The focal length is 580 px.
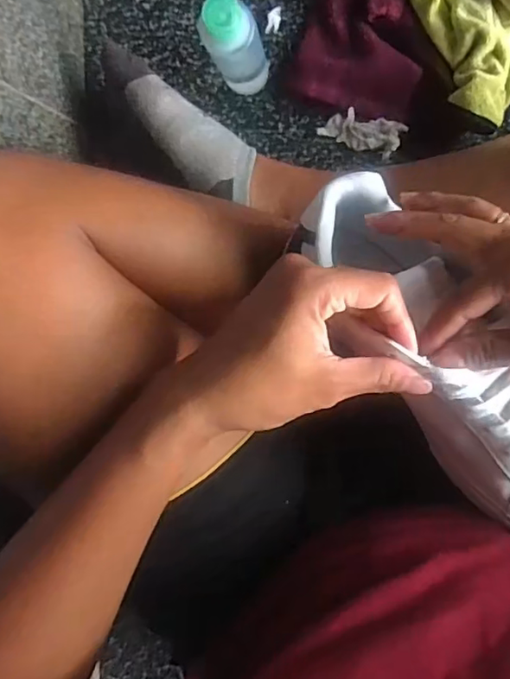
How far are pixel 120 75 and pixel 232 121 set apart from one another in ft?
0.37

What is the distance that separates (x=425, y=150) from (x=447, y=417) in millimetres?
302

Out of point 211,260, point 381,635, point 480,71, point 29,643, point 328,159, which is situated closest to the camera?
point 381,635

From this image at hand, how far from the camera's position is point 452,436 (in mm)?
354

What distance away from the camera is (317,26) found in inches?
20.47

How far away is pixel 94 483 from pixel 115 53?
35.6cm

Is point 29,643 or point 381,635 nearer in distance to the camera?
point 381,635

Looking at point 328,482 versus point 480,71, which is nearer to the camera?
point 328,482

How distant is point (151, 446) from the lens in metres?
0.30

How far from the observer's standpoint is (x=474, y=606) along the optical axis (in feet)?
0.95

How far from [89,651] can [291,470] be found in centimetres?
16.4

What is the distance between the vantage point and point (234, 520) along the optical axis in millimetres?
423

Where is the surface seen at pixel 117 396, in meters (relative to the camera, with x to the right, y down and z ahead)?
(-0.083, 0.034, 0.362)

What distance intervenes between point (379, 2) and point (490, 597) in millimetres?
480

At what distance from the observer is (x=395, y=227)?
0.34 metres

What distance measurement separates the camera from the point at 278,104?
21.53 inches

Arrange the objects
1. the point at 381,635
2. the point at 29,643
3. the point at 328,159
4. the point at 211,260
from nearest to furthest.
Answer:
1. the point at 381,635
2. the point at 29,643
3. the point at 211,260
4. the point at 328,159

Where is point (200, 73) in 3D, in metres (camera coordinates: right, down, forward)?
(-0.051, -0.257, 0.552)

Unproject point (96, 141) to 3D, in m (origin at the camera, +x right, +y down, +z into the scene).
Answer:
(-0.156, -0.198, 0.581)

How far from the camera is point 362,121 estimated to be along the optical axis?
0.53m

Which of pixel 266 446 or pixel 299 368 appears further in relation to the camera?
pixel 266 446

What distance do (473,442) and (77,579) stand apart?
0.24 metres

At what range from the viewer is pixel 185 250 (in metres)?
0.37
